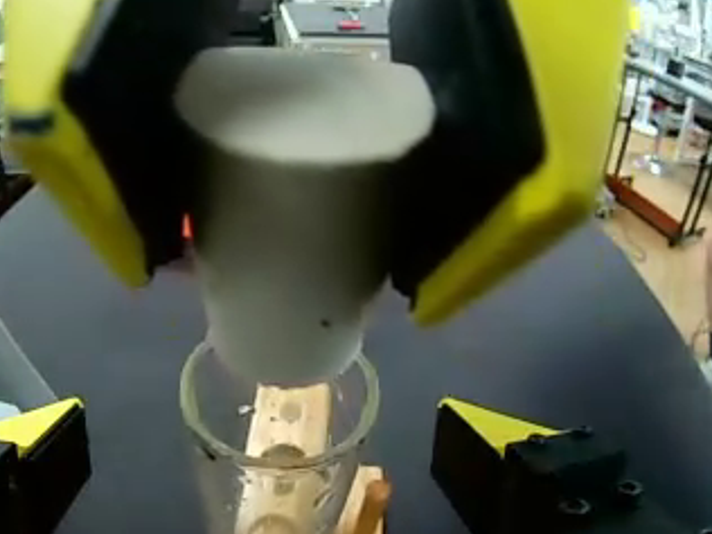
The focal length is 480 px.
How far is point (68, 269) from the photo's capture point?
0.375 m

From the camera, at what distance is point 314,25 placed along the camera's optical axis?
166.6 centimetres

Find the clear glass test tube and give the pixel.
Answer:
(278, 514)

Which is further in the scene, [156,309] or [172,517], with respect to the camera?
[156,309]

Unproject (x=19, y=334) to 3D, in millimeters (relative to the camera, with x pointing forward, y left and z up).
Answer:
(303, 258, -59)

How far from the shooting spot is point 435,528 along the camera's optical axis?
0.231m

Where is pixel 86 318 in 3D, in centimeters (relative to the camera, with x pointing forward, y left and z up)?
(32.9, 20.7, -4.4)

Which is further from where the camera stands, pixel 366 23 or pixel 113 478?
pixel 366 23

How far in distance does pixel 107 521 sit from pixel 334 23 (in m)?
1.870

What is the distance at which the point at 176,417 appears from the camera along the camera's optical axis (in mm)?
272

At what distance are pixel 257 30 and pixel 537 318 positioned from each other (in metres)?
2.884

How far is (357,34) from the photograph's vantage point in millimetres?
1546

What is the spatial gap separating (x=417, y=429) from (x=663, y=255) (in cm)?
218.6

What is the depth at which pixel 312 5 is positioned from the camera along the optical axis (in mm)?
2343

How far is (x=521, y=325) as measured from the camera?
1.215 feet

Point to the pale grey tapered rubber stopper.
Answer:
[305,197]

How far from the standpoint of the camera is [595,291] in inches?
16.24

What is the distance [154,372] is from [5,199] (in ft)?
7.116

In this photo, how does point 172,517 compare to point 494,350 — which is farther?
point 494,350
